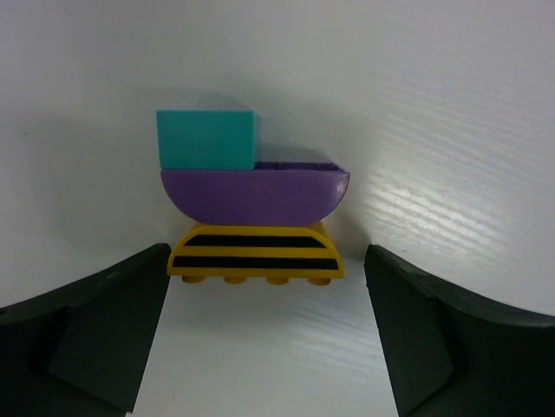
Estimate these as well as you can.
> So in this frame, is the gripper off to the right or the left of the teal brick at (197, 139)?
right
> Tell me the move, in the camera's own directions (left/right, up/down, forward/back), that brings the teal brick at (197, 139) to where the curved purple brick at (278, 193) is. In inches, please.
1.0 in to the right; 0.7 in down; 0.1 in forward
